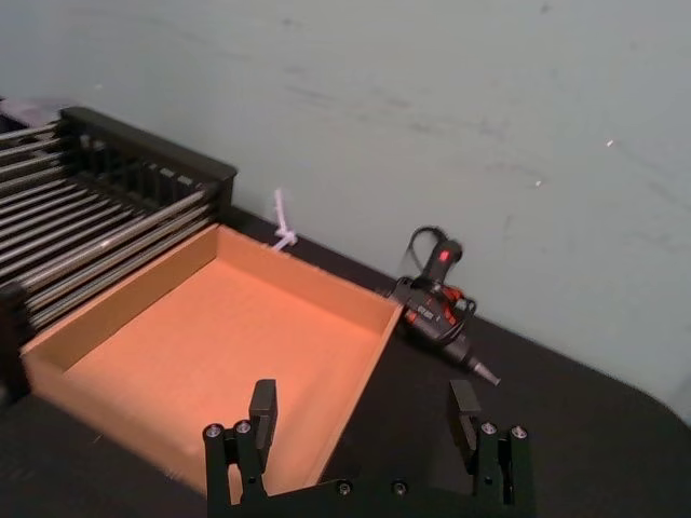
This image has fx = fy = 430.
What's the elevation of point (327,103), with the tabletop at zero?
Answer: 0.152 m
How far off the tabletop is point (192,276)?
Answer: 0.000 m
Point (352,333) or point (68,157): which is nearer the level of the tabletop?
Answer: point (352,333)
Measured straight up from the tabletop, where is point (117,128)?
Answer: 0.087 m
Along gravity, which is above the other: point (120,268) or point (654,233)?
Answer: point (654,233)
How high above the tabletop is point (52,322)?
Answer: 0.040 m
